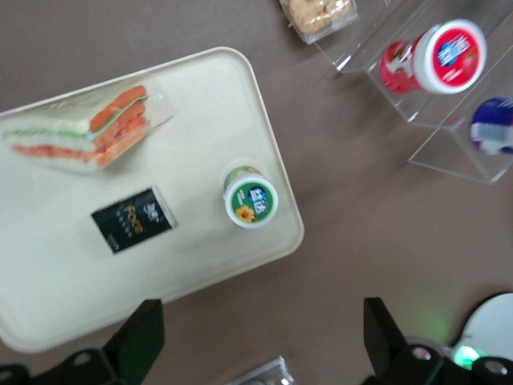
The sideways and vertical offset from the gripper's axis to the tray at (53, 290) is 273 mm left and 106 mm down.
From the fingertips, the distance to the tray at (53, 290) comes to 378 mm.
